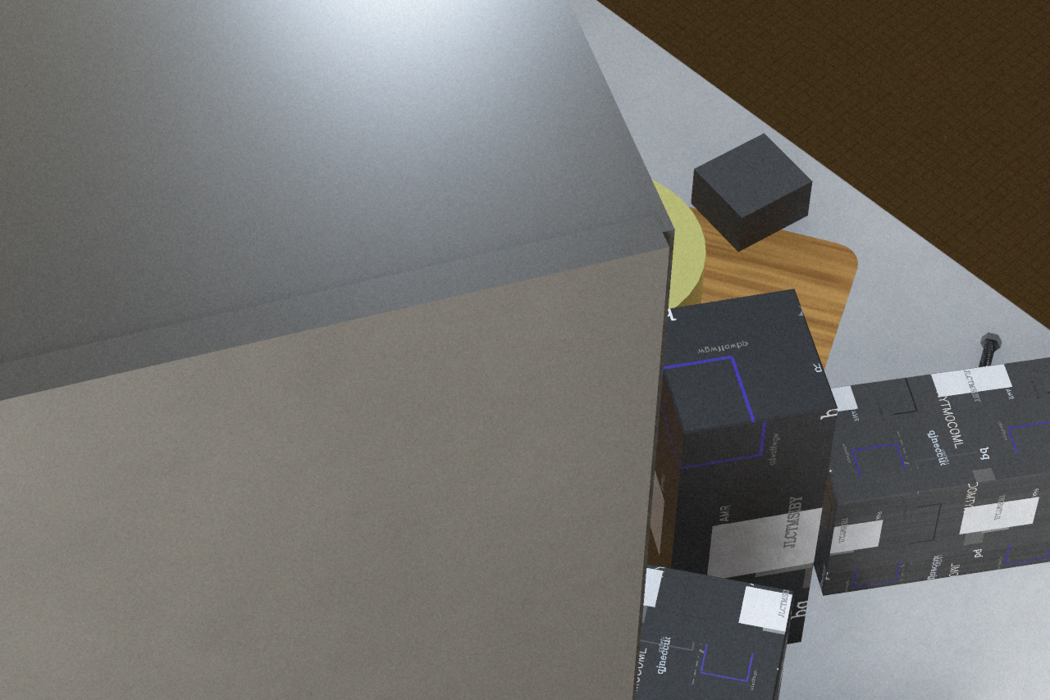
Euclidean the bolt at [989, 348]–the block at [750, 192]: 15 centimeters
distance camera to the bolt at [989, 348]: 157 centimeters
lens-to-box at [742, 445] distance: 132 centimeters
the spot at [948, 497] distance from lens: 143 centimeters
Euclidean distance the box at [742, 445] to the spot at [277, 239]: 59 centimeters
